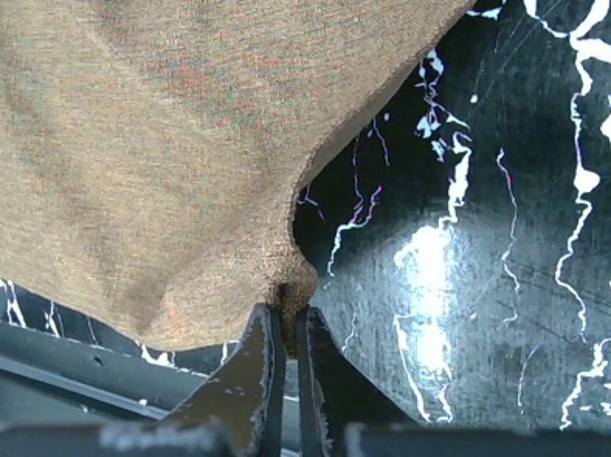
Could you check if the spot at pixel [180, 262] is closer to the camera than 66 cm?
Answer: Yes.
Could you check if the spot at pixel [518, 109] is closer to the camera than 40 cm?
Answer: Yes.
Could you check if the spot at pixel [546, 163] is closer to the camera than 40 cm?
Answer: Yes.
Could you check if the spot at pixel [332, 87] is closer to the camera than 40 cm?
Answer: Yes.
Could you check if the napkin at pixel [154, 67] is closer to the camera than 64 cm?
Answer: Yes.
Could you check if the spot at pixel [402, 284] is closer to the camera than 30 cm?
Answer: Yes.
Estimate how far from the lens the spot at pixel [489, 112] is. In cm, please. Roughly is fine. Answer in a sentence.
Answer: That's 20 cm.
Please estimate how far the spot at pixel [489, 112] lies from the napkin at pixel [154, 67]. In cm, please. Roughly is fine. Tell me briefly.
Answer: About 15 cm.
